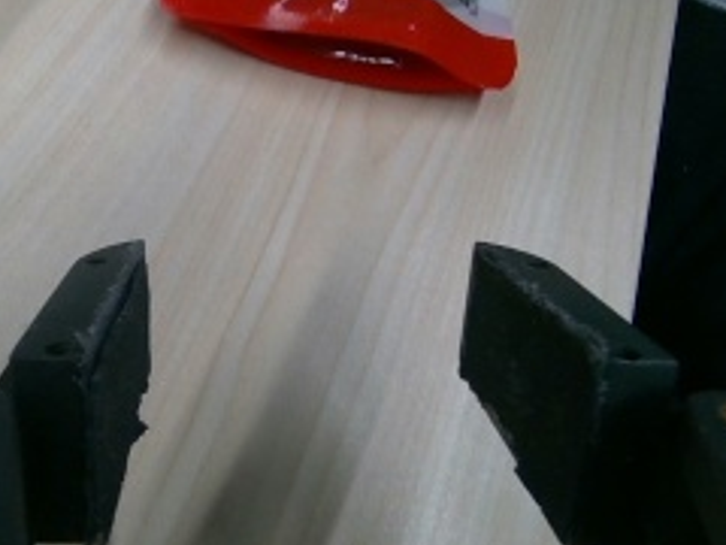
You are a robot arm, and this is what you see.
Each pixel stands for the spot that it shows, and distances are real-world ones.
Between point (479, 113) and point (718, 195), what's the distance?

About 16.6 cm apart.

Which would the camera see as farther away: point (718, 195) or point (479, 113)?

Point (718, 195).

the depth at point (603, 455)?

Estimated at 7.5 cm.

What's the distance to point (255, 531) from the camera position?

12.4 cm, roughly.

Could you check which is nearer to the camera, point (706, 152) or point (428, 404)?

Pretty sure it's point (428, 404).

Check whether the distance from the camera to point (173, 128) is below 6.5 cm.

No.

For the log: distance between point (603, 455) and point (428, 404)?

Somewhere around 6.9 cm.

